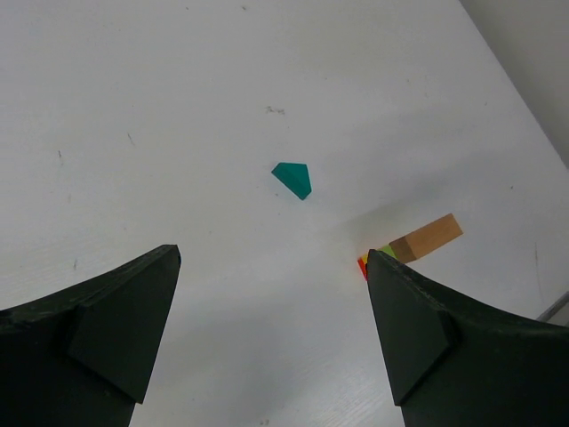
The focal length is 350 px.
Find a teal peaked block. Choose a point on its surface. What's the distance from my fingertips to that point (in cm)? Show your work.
Where the fingertips would meet: at (270, 255), depth: about 14.9 cm
Teal peaked block: at (291, 173), depth: about 38.0 cm
Ahead = object depth - fingertip depth = 38.0 - 14.9 = 23.1 cm
Right of the fingertips: about 1.3 cm
Down from the fingertips: about -6.3 cm
Straight-line distance = sqrt(ahead^2 + right^2 + down^2) = sqrt(23.1^2 + 1.3^2 + (-6.3)^2) = 24.0 cm
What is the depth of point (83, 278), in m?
0.290
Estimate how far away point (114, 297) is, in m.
0.095
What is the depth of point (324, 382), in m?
0.337
